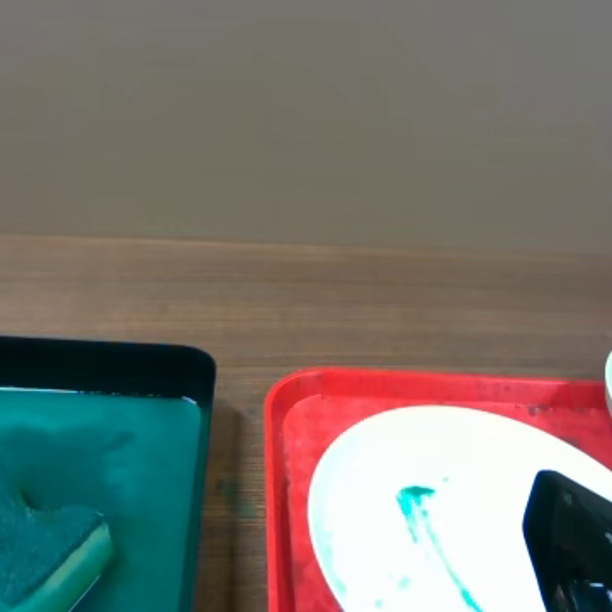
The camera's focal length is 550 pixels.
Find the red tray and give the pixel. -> (293, 424)
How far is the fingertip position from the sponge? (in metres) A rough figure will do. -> 0.19m
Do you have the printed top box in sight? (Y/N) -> N
